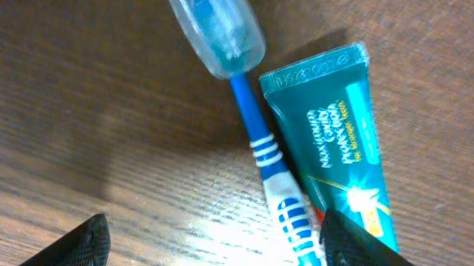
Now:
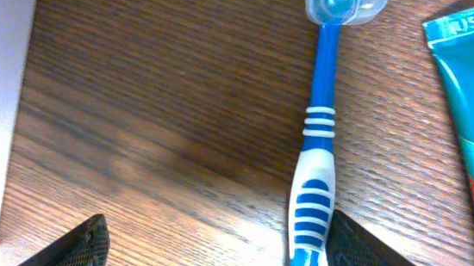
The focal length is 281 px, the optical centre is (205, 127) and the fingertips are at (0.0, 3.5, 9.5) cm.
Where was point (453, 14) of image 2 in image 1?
[279, 69]
